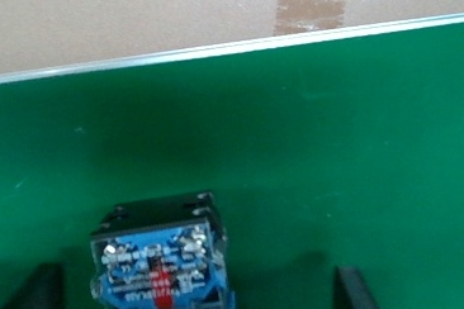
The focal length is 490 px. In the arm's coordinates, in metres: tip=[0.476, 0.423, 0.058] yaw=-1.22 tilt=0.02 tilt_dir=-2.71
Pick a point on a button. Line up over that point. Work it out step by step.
Button: pixel (162, 285)
Going straight down, the gripper lands at: (202, 281)
Error right in the image ≈ -0.008 m
Error up in the image ≈ 0.020 m
Image right, in the arm's axes = (cos(yaw), sin(yaw)) = (cos(-1.22), sin(-1.22)) = (0.344, -0.939)
Image up, in the arm's axes = (-sin(yaw), cos(yaw)) = (0.939, 0.344)
Move = error right × image right + error up × image up = -0.008 × (0.344, -0.939) + 0.020 × (0.939, 0.344) = (0.016, 0.014) m
Goal = tip + move = (0.476, 0.423) + (0.016, 0.014) = (0.492, 0.437) m
Distance to move = √(0.016² + 0.014²) = 0.021 m
Already lined up (within 0.02 m)? 0.021 ≥ 0.02, so no
